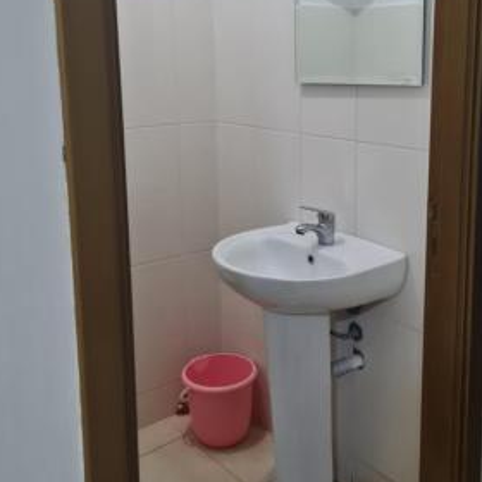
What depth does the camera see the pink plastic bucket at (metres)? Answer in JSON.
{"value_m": 2.34}
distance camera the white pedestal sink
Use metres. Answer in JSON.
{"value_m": 2.01}
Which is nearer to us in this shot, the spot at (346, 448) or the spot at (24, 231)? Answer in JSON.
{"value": "spot at (24, 231)"}
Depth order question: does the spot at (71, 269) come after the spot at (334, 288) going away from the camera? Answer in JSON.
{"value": false}
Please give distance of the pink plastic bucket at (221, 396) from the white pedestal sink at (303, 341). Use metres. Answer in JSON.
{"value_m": 0.48}
